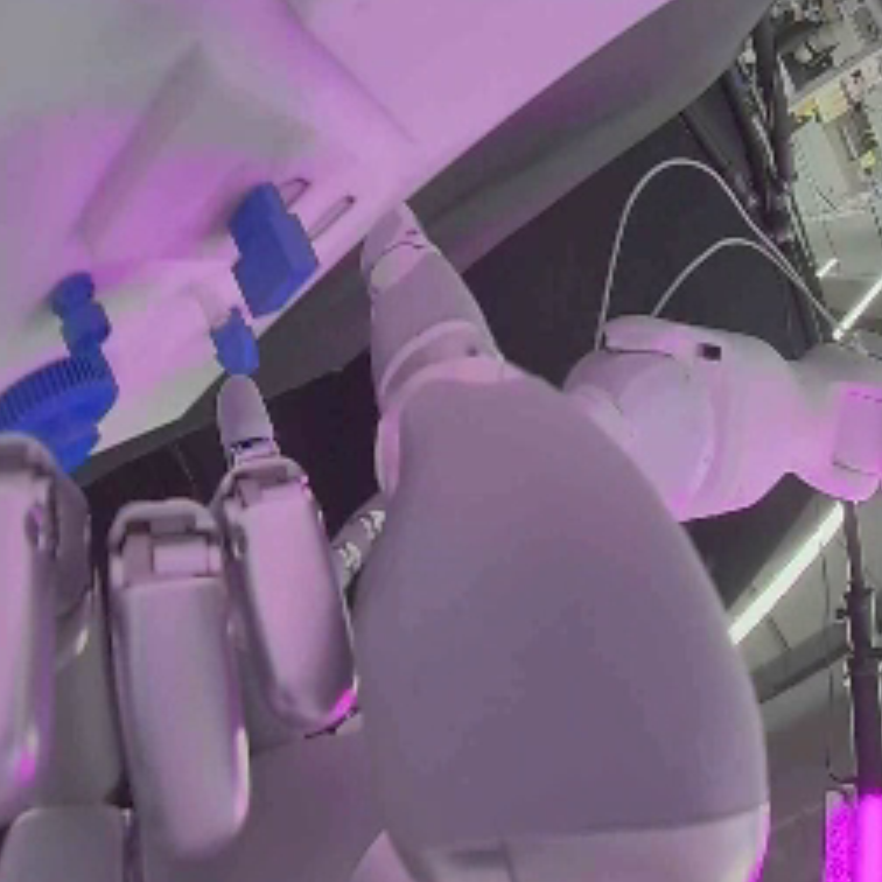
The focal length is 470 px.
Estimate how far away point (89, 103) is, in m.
0.062
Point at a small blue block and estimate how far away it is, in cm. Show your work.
Position in the image: (274, 246)
Opposite edges: (235, 264), (309, 241)
Apparent size = √((309 − 235)² + (264 − 241)²) = 77 px
True size ≈ 2.1 cm
Distance = focal length × true size ÷ apparent size = 470 × 2.1 ÷ 77 = 12.8 cm
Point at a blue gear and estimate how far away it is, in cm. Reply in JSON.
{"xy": [43, 400], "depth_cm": 12.9}
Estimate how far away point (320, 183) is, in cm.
14.2
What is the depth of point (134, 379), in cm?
19.9
